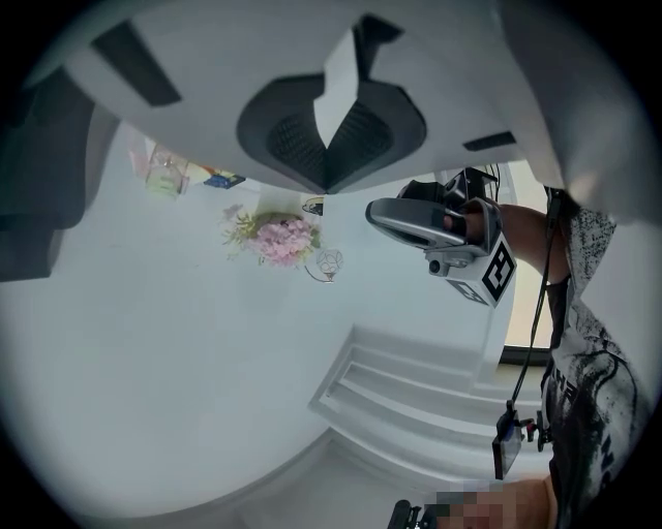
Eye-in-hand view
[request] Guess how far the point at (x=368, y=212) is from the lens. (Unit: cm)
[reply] 16.2 cm
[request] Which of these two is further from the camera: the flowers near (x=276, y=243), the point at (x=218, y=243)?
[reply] the point at (x=218, y=243)
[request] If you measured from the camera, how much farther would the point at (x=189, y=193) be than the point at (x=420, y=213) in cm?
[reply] 26.8 cm
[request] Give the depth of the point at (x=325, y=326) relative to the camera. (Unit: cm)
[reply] 95.9 cm
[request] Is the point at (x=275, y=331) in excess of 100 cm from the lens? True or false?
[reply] false
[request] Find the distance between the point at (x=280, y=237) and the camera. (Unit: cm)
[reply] 18.7 cm
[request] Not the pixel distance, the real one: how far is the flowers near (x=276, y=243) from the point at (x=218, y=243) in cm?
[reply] 46.7 cm
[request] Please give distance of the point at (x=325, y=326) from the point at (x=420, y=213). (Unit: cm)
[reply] 93.5 cm
